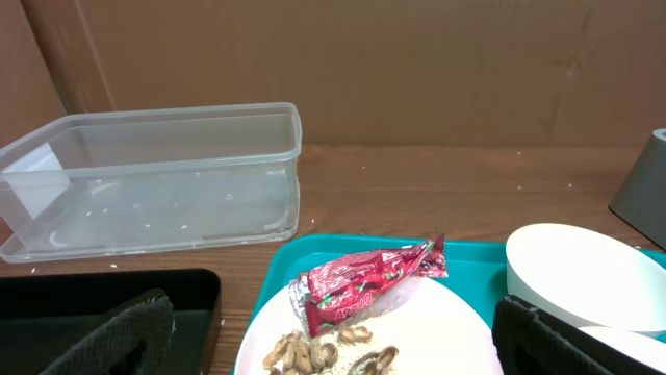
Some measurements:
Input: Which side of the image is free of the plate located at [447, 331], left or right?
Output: Left.
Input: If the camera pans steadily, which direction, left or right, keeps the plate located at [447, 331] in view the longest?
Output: Right.
